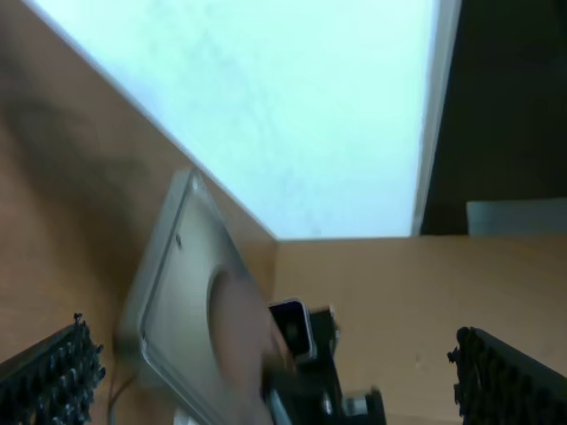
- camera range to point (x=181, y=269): 12.1cm.
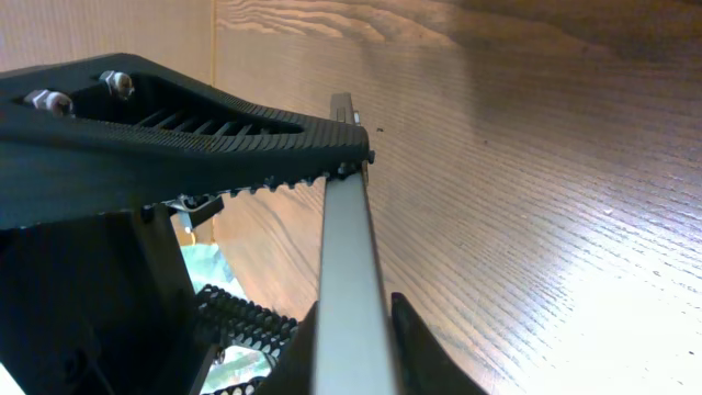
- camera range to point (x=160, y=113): 8.5cm.
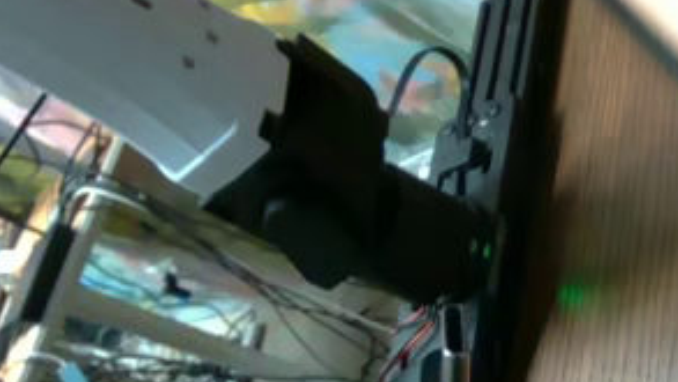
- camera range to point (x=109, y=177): 147.5cm.
